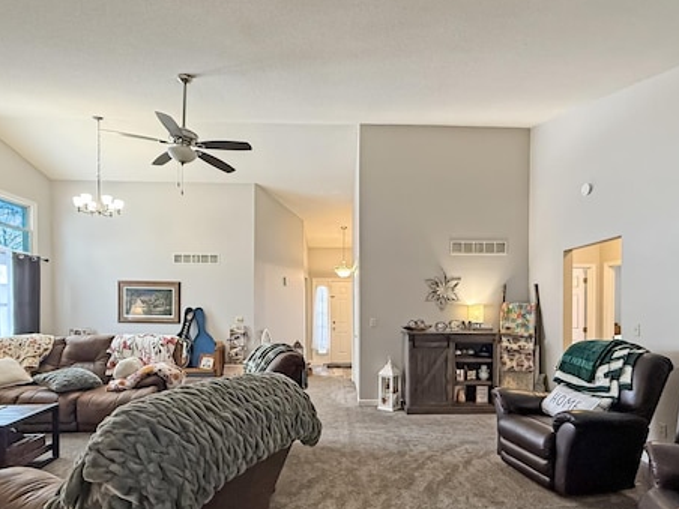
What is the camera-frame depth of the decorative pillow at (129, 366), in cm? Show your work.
Edge pixels: (112, 377), (141, 360)
Physical span parallel to the image plane ≈ 38.3 cm
Apparent span = √((141 - 112)² + (377 - 360)²) = 34 px
Focal length ≈ 460 px
Depth = focal length · physical span / apparent span = 460 · 38.3 / 34 = 518.2 cm
